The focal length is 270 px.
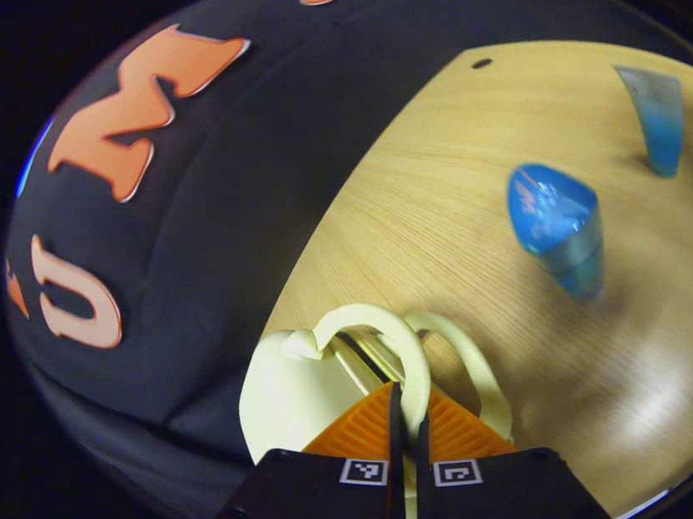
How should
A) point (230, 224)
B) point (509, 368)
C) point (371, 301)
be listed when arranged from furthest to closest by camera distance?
point (230, 224), point (371, 301), point (509, 368)

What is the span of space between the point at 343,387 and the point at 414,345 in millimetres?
72

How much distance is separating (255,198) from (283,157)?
10.7 cm

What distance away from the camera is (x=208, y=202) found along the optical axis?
1.536ft

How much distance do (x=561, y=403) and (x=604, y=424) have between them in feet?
0.147

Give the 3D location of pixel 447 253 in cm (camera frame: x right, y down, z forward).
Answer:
(10.8, -0.8, 27.3)

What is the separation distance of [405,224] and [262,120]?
38.1 cm

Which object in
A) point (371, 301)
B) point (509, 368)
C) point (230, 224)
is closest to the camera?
point (509, 368)

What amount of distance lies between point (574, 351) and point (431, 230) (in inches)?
8.59

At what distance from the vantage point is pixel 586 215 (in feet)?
0.206

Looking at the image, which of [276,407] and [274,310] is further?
[274,310]

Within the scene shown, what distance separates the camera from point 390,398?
0.374 feet

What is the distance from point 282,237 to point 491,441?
0.559m

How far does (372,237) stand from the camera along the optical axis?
1.303 ft

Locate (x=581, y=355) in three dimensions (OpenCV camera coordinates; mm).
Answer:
(168, 81, 128)

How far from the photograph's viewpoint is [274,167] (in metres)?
0.499

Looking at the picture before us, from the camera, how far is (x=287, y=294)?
1.974ft

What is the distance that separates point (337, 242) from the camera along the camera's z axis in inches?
18.99

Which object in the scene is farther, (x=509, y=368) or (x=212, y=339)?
(x=212, y=339)

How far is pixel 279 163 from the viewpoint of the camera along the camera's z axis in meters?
0.500

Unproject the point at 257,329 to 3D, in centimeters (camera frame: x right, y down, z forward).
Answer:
(-23.7, 19.7, 64.8)

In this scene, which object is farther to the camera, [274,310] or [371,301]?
[274,310]

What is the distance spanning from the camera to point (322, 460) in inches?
2.45
